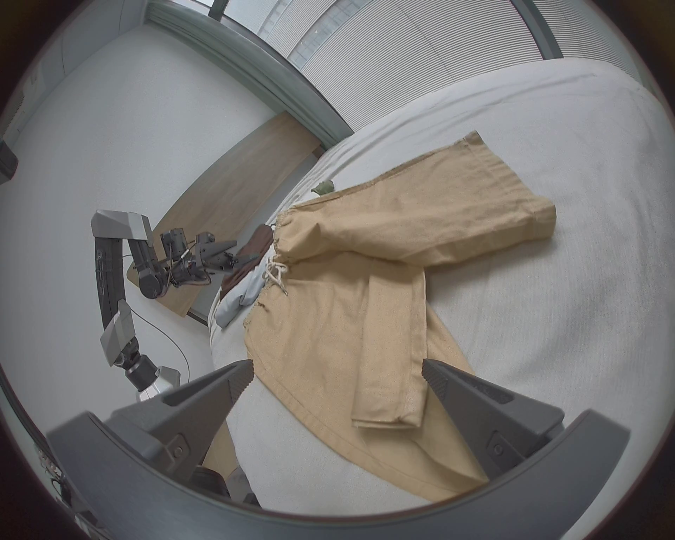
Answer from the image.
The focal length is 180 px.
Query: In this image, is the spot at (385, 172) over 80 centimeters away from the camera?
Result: no
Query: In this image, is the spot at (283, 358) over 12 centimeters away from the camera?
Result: yes
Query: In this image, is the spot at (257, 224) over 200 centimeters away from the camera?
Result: no
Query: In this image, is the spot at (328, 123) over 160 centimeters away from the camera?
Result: no
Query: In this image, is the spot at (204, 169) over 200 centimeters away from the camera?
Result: no
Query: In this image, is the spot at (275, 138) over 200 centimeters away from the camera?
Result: no
